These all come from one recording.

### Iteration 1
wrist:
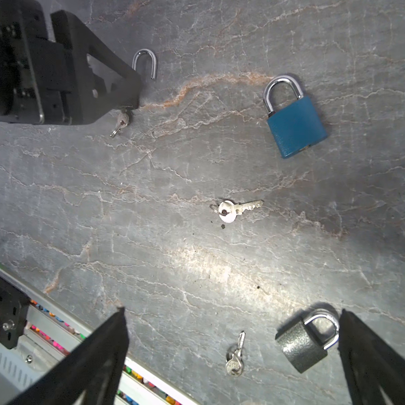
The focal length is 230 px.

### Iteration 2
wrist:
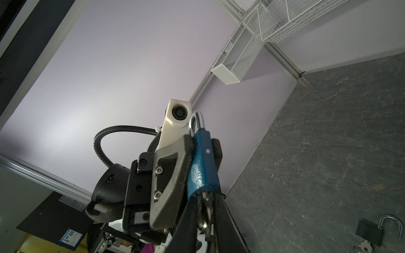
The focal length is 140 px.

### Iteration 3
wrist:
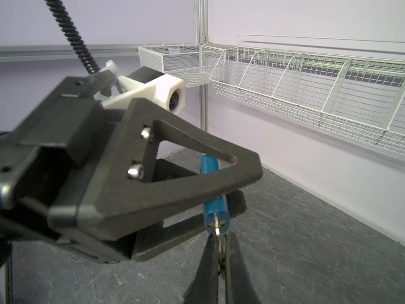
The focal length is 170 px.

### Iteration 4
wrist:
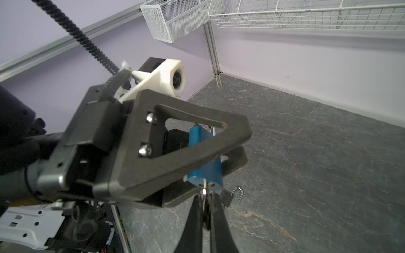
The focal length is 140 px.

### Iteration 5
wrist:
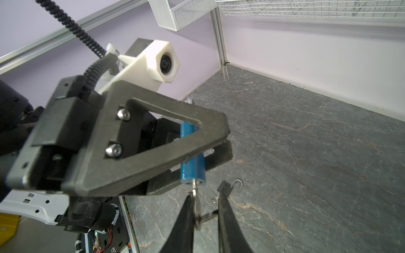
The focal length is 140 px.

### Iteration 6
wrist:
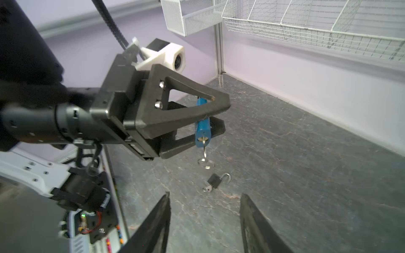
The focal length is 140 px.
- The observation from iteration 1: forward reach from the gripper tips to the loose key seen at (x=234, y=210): 122 millimetres
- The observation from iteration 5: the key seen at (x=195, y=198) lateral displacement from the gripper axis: Left 5 millimetres
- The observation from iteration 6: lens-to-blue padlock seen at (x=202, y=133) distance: 132 millimetres
